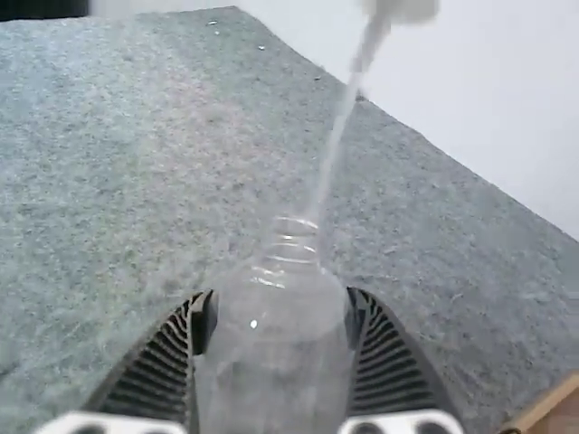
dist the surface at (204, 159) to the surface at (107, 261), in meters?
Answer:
0.116 m
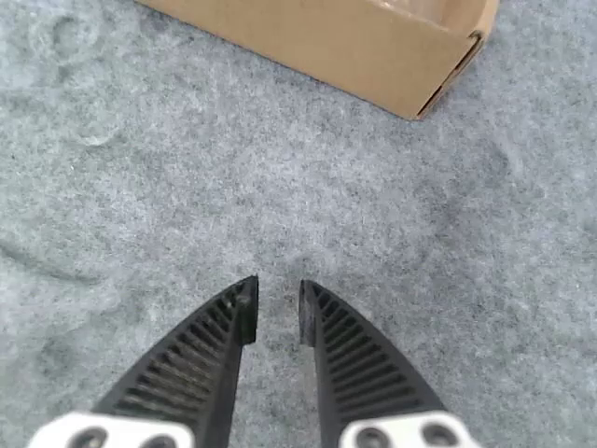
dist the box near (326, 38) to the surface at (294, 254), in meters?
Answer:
0.081 m
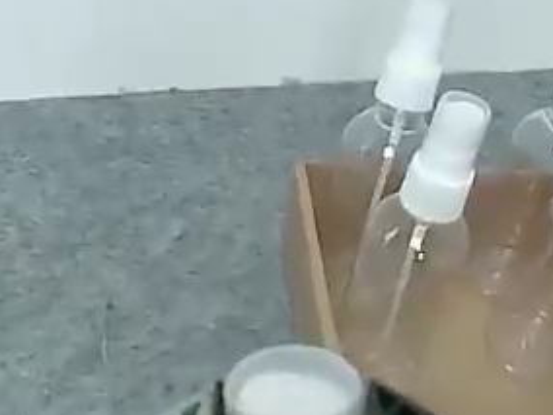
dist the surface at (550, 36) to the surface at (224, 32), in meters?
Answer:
0.203 m
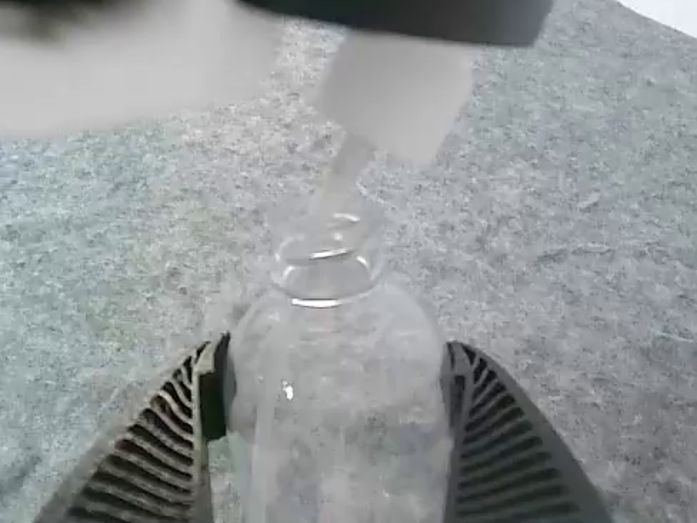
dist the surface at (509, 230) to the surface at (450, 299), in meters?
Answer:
0.054 m
